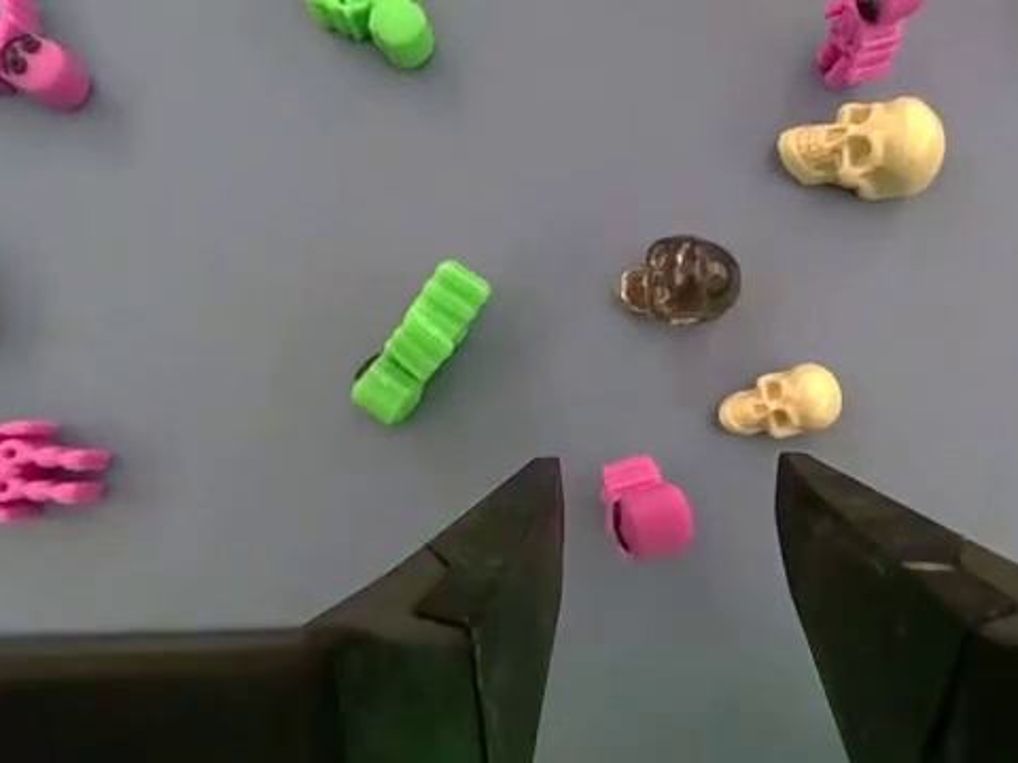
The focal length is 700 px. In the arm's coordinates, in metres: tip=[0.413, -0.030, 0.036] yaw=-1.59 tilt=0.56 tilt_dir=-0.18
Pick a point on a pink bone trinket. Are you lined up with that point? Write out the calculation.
Pink bone trinket: at (650, 518)
Going straight down, the gripper lands at: (660, 497)
Gap right in the picture ≈ -0.001 m
Gap up in the picture ≈ -0.003 m
Picture right, in the arm's axes = (cos(yaw), sin(yaw)) = (cos(-1.59), sin(-1.59)) = (-0.019, -1.000)
Picture up, in the arm's axes = (-sin(yaw), cos(yaw)) = (1.000, -0.019)
Move = gap right × picture right + gap up × picture up = -0.001 × (-0.019, -1.000) + (-0.003) × (1.000, -0.019) = (-0.003, 0.001) m
New position = tip + move = (0.413, -0.030) + (-0.003, 0.001) = (0.410, -0.029) m
Distance to move = √((-0.003)² + 0.001²) = 0.003 m
Lined up (within 0.02 m)? 0.003 < 0.02, so yes
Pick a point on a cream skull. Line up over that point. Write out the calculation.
Cream skull: at (874, 151)
Going straight down, the gripper lands at: (660, 497)
Gap right in the picture ≈ 0.049 m
Gap up in the picture ≈ 0.072 m
Picture right, in the arm's axes = (cos(yaw), sin(yaw)) = (cos(-1.59), sin(-1.59)) = (-0.019, -1.000)
Picture up, in the arm's axes = (-sin(yaw), cos(yaw)) = (1.000, -0.019)
Move = gap right × picture right + gap up × picture up = 0.049 × (-0.019, -1.000) + 0.072 × (1.000, -0.019) = (0.071, -0.050) m
New position = tip + move = (0.413, -0.030) + (0.071, -0.050) = (0.484, -0.080) m
Distance to move = √(0.071² + (-0.050)²) = 0.087 m
Lined up to begin with (within 0.02 m)? 0.087 ≥ 0.02, so no
